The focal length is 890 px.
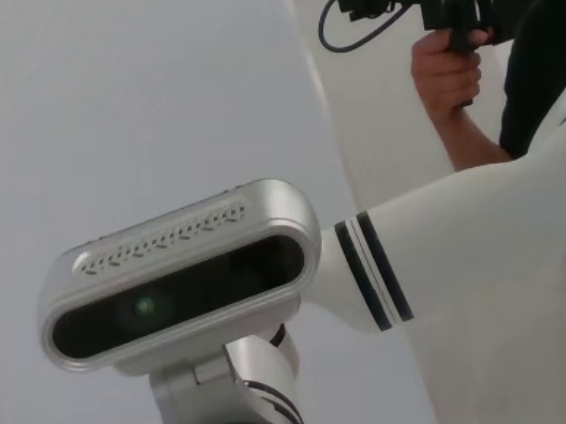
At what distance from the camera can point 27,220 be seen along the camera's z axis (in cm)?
85.9

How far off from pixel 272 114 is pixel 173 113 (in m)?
0.10

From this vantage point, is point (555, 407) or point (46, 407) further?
point (555, 407)

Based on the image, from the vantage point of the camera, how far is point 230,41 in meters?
0.85

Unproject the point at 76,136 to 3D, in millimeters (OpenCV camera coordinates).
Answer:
(-200, -73, 865)

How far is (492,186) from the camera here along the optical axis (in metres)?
0.50

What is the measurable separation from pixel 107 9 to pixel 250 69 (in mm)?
163

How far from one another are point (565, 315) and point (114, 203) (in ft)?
3.30

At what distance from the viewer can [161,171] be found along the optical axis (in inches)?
33.06

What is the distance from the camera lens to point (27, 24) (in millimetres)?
900

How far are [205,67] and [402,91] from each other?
0.96 meters

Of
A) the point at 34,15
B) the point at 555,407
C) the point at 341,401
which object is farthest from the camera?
the point at 555,407

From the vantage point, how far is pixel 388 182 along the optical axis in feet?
5.69

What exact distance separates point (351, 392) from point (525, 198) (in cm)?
33.9

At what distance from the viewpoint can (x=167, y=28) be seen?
0.87m

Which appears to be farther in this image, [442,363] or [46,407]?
[442,363]

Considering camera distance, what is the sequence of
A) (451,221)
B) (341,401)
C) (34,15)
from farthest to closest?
(34,15) → (341,401) → (451,221)

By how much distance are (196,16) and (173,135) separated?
0.12 metres

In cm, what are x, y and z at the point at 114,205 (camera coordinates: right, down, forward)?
(-15.9, -0.6, 84.3)

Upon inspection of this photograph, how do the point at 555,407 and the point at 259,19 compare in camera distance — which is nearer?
the point at 259,19

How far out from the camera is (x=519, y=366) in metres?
1.58

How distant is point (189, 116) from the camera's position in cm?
84.5

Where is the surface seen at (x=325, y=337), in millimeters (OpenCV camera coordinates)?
(37, 110, 784)
